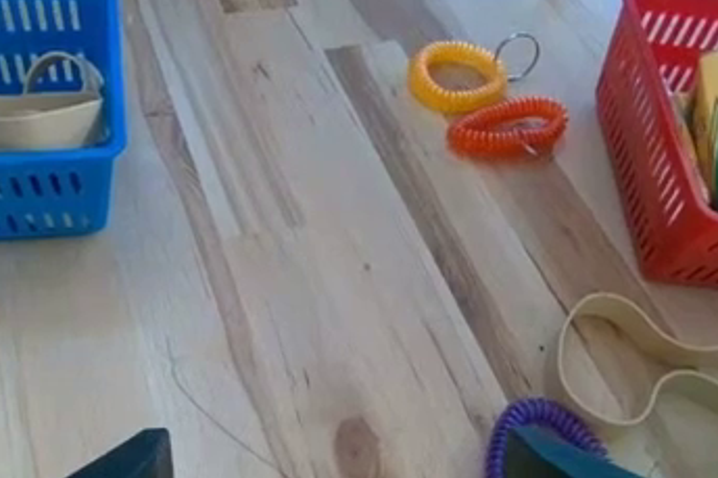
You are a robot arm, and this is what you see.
> If the robot must leave behind whichever item appears nearer the top of the photo, which of the yellow coil at <447, 53> or the purple coil at <531, 412> does it take?
1. the yellow coil
2. the purple coil
2
> If a printer prints this photo starting from its bottom edge, which of the purple coil at <531, 412> or the yellow coil at <447, 53> gets printed first?
1. the yellow coil
2. the purple coil
2
> To approach the purple coil at <531, 412> from its side facing away from the gripper, should you come in from the right or left, in the camera's view?
1. left
2. right
2
> Suppose a grasp at the current spot misses the orange coil at <479, 138>. Seen from the camera, which side of the orange coil at <479, 138> did the empty grasp land on, right or left?
1. left
2. right
1
> In the camera image, which side of the purple coil at <531, 412>, left or right, is the one farther from the gripper?
1. right
2. left
1
